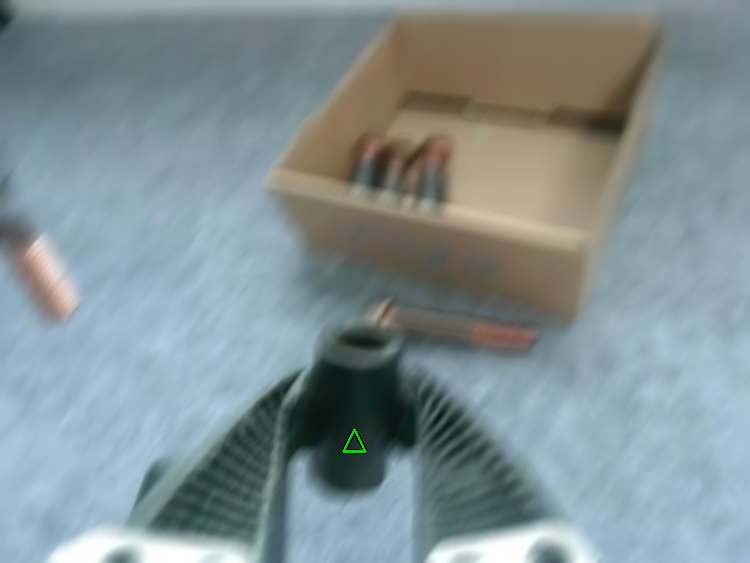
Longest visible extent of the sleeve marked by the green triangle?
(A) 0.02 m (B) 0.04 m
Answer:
B
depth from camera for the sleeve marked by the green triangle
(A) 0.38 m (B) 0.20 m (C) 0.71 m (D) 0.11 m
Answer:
D
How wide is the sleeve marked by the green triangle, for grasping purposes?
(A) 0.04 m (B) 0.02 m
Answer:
B
